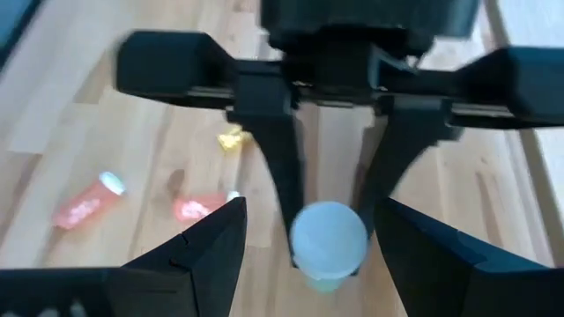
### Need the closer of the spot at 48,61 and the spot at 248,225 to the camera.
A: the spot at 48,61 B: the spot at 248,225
B: the spot at 248,225

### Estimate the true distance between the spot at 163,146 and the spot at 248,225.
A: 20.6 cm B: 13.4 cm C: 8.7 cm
B: 13.4 cm

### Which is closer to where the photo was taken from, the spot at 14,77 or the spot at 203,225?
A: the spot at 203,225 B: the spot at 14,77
A: the spot at 203,225

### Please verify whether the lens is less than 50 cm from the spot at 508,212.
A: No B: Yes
B: Yes

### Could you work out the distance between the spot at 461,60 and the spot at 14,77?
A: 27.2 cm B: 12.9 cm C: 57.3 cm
C: 57.3 cm

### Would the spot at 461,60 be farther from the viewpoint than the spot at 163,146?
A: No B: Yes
B: Yes

